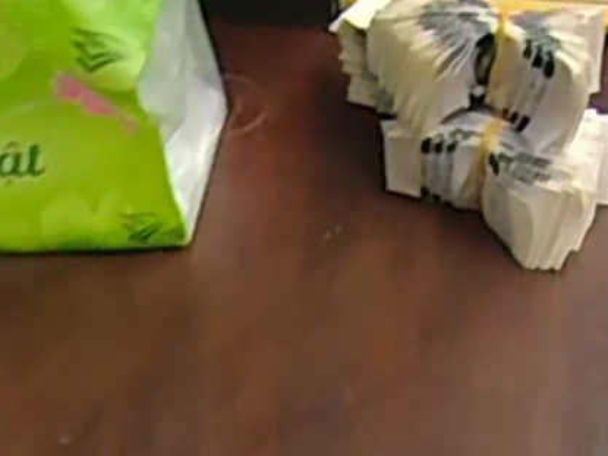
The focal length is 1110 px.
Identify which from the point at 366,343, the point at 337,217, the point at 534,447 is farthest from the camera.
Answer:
the point at 337,217

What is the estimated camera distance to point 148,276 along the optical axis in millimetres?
435

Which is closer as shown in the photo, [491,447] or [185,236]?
[491,447]

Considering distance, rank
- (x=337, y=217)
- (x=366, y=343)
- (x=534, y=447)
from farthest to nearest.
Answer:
(x=337, y=217) > (x=366, y=343) > (x=534, y=447)

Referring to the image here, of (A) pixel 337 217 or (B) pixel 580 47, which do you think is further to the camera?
(A) pixel 337 217

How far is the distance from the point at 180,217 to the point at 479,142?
118 mm

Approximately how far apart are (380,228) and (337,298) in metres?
0.041

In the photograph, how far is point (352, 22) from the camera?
48.1cm

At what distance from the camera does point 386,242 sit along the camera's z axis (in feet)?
1.436

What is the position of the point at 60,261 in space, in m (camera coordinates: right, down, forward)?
(-0.091, 0.012, 0.439)

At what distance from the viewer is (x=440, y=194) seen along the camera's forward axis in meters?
0.440

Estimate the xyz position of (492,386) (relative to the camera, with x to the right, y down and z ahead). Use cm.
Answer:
(6.5, 5.5, 38.3)

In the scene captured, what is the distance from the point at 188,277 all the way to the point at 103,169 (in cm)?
5.2

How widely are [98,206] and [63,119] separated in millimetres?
36

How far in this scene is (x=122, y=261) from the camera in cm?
43.8

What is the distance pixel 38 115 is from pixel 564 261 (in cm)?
20.4

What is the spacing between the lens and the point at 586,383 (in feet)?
1.240

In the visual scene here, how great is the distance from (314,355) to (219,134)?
0.128m

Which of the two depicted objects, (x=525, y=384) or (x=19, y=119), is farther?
(x=19, y=119)

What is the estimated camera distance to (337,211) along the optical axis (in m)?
0.452

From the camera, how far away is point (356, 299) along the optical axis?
416 millimetres

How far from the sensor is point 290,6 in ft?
1.766

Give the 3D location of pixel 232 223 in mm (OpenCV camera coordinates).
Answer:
(-28, -2, 455)
